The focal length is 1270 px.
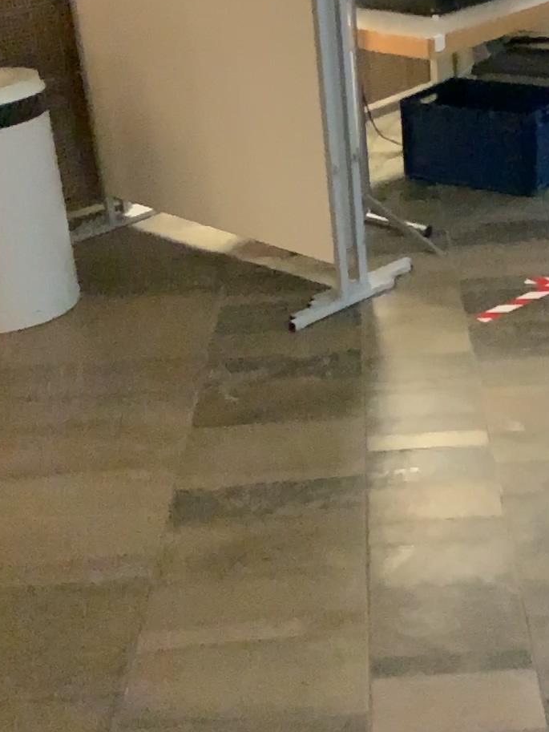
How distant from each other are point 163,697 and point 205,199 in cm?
216

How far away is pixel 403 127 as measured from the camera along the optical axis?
489cm

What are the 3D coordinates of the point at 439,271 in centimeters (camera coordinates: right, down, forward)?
(53, -31, 409)

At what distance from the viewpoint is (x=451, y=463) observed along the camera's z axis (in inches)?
119

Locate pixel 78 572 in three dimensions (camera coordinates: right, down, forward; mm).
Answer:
(-410, 432, 2795)

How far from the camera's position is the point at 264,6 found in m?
3.68

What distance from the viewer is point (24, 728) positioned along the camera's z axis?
7.79ft

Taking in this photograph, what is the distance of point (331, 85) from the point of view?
3.62m

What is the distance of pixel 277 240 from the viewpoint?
4062 millimetres

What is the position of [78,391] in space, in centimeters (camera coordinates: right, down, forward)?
(-53, 7, 357)

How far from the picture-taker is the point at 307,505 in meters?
2.93

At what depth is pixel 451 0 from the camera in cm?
429

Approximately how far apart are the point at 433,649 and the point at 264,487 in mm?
723

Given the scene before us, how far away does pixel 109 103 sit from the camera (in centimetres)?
448
